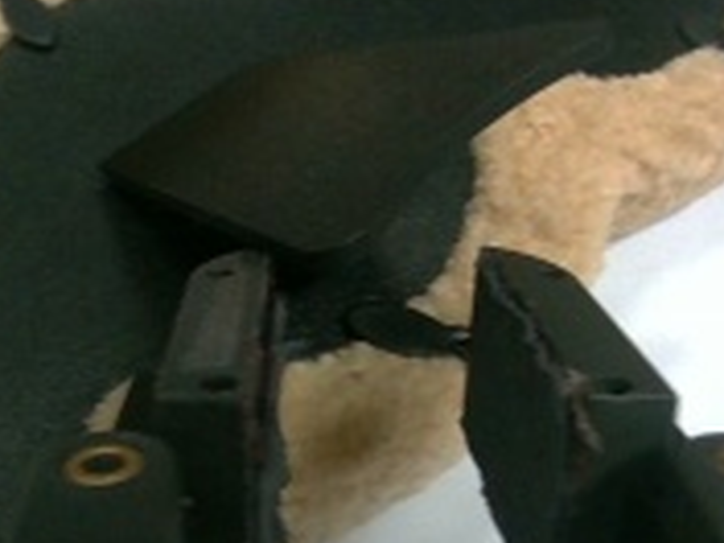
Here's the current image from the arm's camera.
Input: The spot at <392, 372>: more than 9.4 inches from the lens or not? (Y/N)
Output: N.
Input: I'd like the distance from the camera to the spot at <713, 339>.
Output: 6.9 inches.
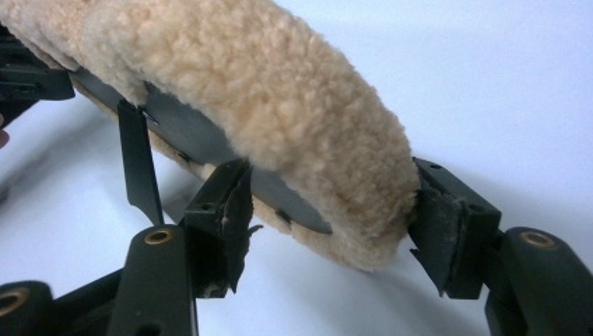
Input: The spot at <560, 102>: more than 3 inches from the lens or not? (Y/N)
Output: Y.
Input: I'd like the distance from the camera to the spot at <315, 261>.
Output: 6.0 inches.
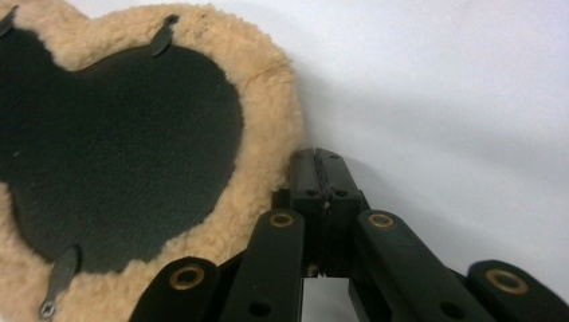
Input: The spot at <474, 144>: more than 7 inches from the lens or not? (Y/N)
Output: N.
Input: I'd like the distance from the camera to the spot at <256, 154>.
Output: 4.6 inches.
